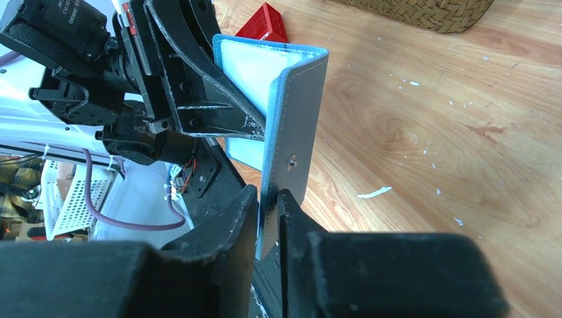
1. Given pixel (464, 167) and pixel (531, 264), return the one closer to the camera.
Pixel (531, 264)
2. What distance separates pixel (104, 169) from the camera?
0.788 m
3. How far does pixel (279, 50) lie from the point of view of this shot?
0.176 m
